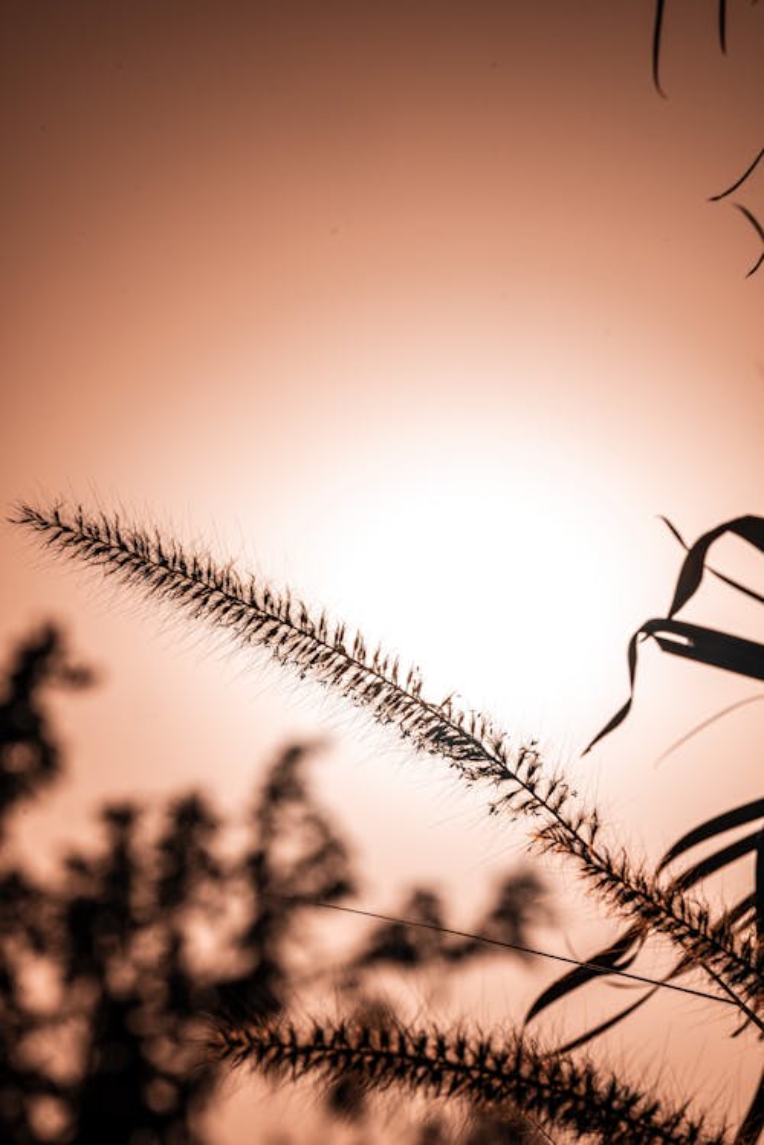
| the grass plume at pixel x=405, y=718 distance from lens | 0.193 metres. |
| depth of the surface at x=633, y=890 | 0.184 metres. |
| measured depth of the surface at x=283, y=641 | 0.199 metres. |
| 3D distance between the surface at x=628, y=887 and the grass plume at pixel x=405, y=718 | 0.067 metres. |
